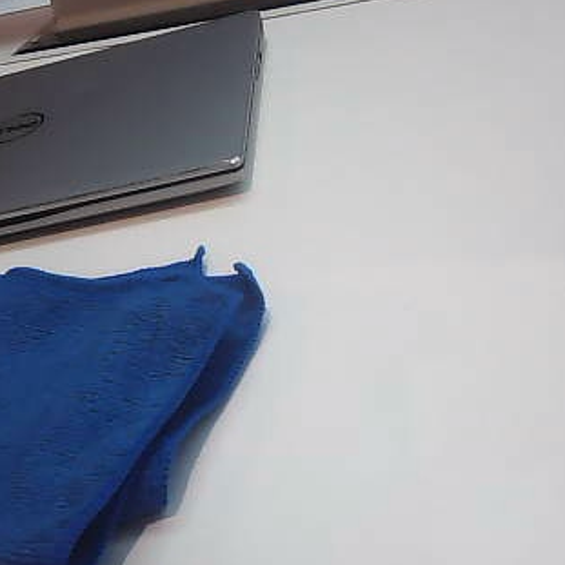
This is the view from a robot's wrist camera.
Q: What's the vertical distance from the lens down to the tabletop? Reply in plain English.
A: The camera is at 7.9 in.
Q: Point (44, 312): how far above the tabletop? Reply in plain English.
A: Its height is 0.6 in.
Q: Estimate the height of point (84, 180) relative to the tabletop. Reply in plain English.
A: Its height is 0.8 in.
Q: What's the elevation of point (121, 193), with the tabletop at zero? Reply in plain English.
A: It's 0.6 in up.
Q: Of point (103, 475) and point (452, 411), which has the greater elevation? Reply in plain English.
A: It's point (103, 475).
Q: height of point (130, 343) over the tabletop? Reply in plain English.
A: It's 0.8 in up.
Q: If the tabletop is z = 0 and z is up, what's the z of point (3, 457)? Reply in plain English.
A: It's 0.7 in up.
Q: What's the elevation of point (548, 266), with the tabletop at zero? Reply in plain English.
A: Its height is 0.0 in.
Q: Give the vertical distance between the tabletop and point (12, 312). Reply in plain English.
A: Its height is 0.7 in.
